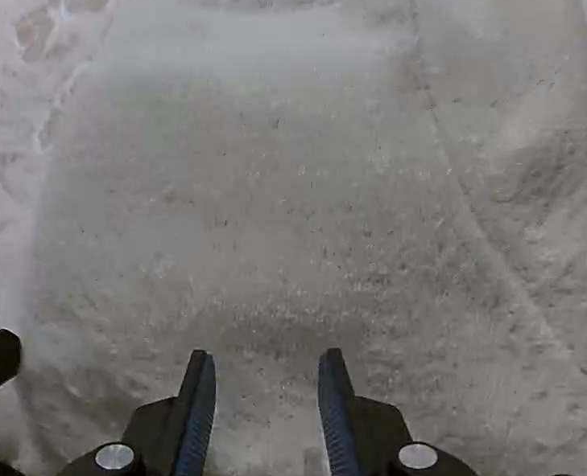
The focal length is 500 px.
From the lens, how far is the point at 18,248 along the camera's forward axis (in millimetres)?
261

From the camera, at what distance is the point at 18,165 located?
30.0 centimetres

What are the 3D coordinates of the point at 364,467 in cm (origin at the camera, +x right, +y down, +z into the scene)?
(1.3, 4.1, 8.2)

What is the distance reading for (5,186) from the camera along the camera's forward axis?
0.959 feet

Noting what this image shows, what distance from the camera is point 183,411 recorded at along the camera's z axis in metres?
0.10

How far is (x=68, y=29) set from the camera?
0.39m

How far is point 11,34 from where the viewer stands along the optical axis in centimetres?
42.3

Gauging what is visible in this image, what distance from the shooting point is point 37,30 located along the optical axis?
403 millimetres

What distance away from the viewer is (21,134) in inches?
12.68

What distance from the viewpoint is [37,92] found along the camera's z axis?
0.35 m
